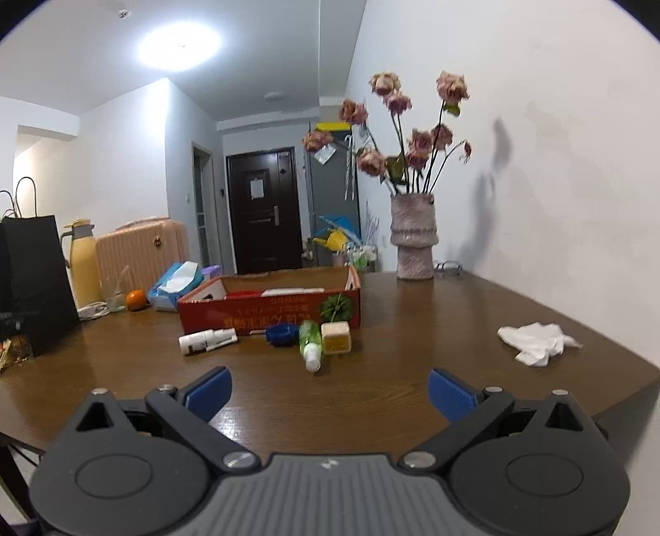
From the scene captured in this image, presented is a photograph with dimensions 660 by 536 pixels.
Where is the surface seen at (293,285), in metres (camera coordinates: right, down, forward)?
(-0.088, -0.028, 0.722)

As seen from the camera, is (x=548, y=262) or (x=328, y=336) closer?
(x=328, y=336)

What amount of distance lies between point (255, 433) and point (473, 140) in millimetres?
884

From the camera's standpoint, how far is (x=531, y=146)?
0.490 meters

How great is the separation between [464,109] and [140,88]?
3.475 metres

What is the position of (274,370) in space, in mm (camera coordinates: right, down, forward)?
(-77, 97, 400)

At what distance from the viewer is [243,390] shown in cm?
35.0

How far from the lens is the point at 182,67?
221.9 centimetres

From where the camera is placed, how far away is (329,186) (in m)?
3.214

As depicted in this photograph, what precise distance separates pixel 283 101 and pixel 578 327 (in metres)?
4.593

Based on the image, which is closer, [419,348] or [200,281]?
[419,348]

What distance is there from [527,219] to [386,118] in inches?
56.57

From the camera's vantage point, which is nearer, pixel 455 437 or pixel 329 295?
pixel 455 437

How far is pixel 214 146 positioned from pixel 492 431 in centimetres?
511.8

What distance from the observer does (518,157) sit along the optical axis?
21.40 inches

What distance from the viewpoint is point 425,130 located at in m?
1.080

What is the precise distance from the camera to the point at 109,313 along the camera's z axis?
74.2 cm

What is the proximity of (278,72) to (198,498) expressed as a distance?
391.3 centimetres

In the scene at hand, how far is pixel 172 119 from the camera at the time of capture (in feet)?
8.649

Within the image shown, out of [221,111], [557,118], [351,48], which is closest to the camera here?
[557,118]

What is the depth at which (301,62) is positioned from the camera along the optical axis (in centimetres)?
263.7

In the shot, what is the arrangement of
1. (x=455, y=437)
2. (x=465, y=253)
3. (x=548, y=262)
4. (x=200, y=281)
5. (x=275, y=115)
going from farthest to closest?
(x=275, y=115) > (x=465, y=253) > (x=200, y=281) > (x=548, y=262) > (x=455, y=437)

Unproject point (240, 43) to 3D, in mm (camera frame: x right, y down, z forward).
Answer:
(-858, -2400, 2052)
